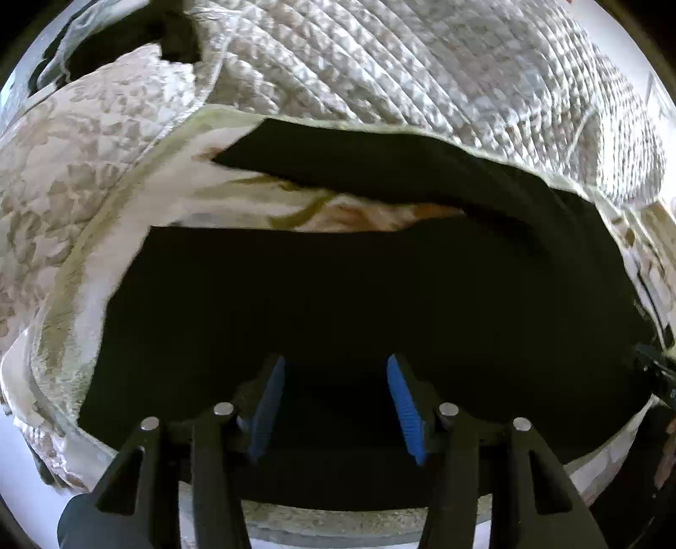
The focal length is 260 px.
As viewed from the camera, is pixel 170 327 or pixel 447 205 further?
pixel 447 205

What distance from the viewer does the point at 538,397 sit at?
0.383ft

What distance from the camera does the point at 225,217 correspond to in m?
0.186

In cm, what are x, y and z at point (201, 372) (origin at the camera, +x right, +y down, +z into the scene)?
(-6.8, 4.2, 11.5)

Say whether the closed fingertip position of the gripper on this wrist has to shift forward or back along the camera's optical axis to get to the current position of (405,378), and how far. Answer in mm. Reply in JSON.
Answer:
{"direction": "back", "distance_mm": 36}

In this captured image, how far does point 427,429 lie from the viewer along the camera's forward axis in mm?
68

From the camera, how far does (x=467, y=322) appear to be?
0.476 feet

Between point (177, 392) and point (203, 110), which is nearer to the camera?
point (177, 392)

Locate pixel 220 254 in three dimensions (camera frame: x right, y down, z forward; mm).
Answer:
(-75, -24, 159)

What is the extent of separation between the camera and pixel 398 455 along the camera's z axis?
0.103 meters

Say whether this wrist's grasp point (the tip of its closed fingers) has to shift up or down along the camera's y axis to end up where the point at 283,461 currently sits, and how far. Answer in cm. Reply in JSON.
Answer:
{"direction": "down", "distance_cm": 4.4}

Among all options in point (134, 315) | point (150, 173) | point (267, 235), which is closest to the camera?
point (134, 315)

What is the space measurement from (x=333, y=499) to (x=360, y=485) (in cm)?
1.4

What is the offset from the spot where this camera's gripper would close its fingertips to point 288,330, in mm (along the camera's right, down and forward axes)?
(-24, -13, 4)

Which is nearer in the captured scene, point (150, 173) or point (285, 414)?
point (285, 414)

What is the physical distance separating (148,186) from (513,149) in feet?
2.034

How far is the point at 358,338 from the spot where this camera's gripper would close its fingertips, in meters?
0.017

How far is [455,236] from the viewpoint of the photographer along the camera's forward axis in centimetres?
18.6

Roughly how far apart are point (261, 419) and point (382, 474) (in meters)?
0.067

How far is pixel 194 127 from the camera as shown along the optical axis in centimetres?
27.5

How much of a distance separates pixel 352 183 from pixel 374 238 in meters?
0.076

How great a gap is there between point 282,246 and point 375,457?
0.448 ft

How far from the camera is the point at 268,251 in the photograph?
16.4cm

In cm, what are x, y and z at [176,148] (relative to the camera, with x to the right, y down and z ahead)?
(-19.0, -17.1, 23.7)

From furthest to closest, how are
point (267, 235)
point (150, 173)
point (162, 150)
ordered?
point (162, 150)
point (150, 173)
point (267, 235)

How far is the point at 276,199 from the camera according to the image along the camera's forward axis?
21.2 cm

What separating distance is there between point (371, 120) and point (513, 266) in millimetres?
352
